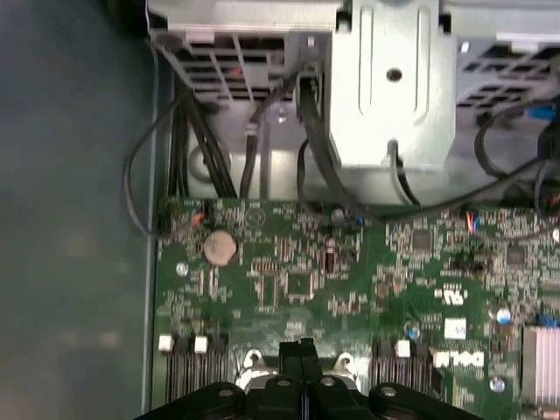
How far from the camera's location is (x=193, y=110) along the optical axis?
21.9 centimetres

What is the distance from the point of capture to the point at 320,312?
21.2 centimetres

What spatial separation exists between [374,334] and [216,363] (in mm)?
97

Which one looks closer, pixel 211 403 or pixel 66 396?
pixel 211 403

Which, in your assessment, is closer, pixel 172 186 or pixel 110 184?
pixel 110 184

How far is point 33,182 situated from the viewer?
10.9cm

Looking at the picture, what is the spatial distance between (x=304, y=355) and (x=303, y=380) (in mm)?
23

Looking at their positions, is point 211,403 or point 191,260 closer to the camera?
point 211,403

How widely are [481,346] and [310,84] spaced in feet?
0.608

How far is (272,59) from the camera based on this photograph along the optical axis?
0.534ft

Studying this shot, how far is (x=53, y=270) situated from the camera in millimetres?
120

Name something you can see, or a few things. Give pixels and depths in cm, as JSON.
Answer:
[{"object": "green motherboard", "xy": [289, 280], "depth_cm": 21.3}, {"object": "round coin battery", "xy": [220, 248], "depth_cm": 20.8}]

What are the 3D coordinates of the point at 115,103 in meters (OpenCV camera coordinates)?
(-0.076, -0.052, 0.162)

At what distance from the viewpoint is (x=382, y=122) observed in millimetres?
132

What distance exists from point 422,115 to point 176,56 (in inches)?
4.44

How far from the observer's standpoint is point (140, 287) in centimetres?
19.9

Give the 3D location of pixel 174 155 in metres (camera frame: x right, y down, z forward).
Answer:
(-0.069, -0.039, 0.230)

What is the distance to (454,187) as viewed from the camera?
8.86 inches
